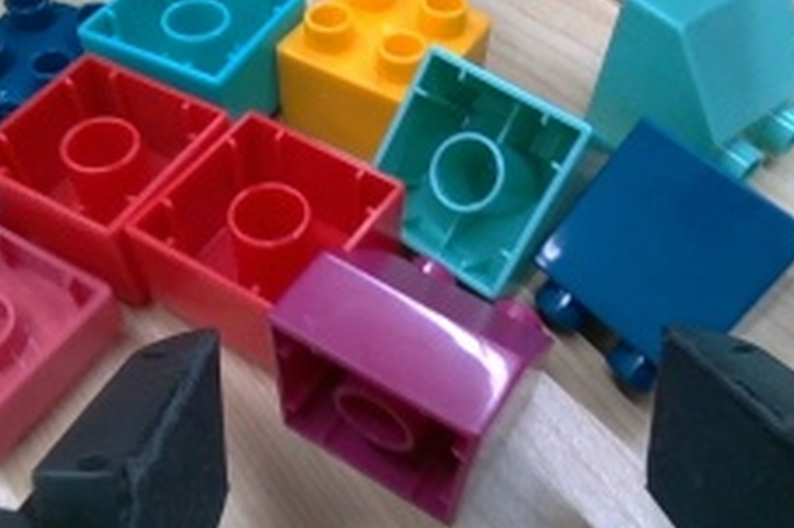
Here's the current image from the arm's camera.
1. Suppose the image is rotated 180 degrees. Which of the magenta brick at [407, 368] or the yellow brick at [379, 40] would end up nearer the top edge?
the magenta brick
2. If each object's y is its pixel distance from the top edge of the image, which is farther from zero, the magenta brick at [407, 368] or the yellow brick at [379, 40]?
the magenta brick
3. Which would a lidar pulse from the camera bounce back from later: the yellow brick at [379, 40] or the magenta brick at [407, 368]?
the yellow brick
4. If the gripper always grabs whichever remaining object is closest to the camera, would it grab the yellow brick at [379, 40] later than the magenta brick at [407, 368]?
yes
